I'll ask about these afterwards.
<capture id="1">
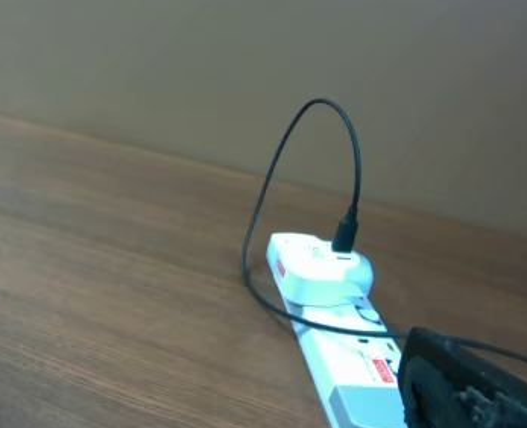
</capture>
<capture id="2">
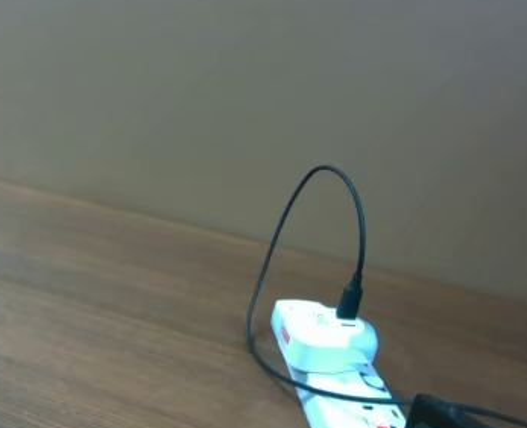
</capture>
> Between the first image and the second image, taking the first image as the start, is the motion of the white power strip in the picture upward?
no
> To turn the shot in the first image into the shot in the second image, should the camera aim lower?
no
